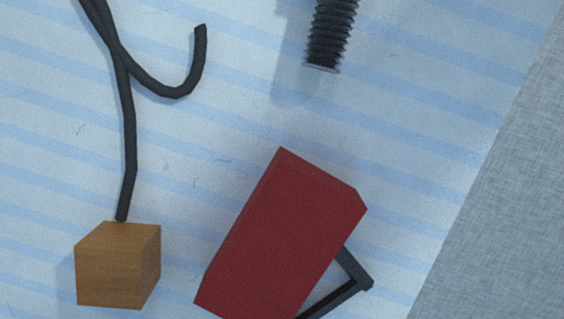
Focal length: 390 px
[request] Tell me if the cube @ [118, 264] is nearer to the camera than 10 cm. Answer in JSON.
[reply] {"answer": false}
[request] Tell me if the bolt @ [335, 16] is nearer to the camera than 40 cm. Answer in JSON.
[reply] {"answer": true}
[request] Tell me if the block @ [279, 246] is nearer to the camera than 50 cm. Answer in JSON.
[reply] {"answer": true}
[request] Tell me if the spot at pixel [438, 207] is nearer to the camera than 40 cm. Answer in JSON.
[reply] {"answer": true}
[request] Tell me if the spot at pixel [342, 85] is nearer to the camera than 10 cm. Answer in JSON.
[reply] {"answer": false}
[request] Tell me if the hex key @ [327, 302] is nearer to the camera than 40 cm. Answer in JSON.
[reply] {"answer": true}
